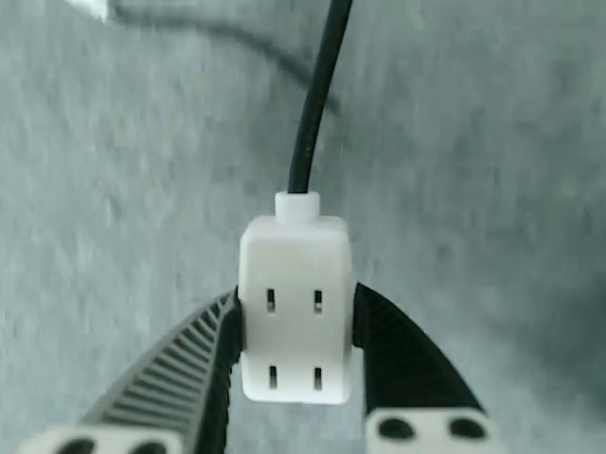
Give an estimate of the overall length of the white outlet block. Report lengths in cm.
5.8

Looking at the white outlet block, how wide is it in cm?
3.2

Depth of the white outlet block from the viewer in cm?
11.4

